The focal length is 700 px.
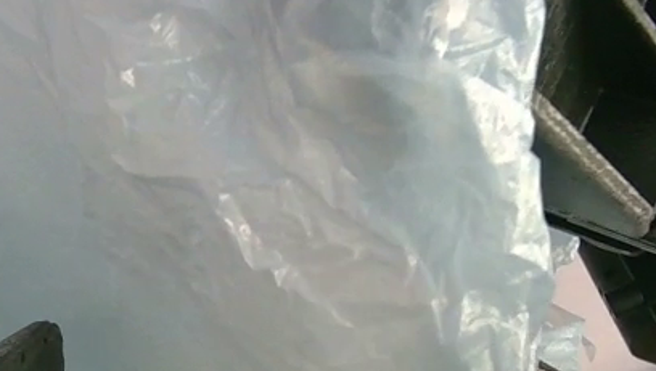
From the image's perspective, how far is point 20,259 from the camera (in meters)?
0.22

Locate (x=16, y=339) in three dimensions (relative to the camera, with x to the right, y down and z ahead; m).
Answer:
(-0.058, 0.029, 0.122)

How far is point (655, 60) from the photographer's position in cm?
11.5

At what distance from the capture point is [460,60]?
8.1cm

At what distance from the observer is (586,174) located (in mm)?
107

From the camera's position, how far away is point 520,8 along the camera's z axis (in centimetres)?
8.0

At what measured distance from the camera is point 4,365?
0.358 feet

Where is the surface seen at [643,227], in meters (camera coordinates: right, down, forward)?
(0.052, 0.007, 0.120)

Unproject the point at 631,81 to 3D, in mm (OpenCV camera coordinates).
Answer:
(49, -17, 121)

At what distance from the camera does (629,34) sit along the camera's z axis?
110 millimetres

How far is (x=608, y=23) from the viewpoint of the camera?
0.11m

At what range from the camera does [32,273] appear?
218 mm
